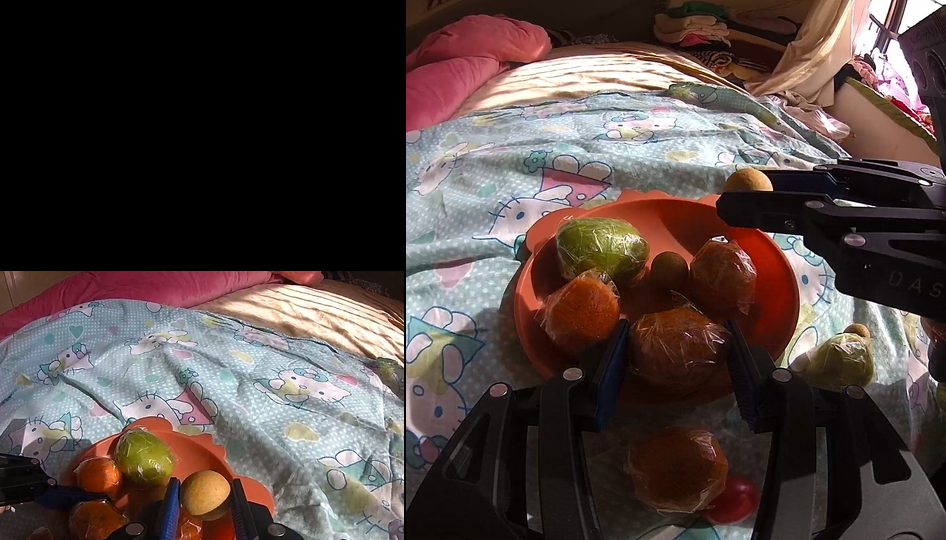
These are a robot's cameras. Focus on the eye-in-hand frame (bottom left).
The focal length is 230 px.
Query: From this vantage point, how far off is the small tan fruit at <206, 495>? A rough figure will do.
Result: 10 cm from the camera.
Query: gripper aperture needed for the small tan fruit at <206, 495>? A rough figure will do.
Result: Best guess: 2 cm.
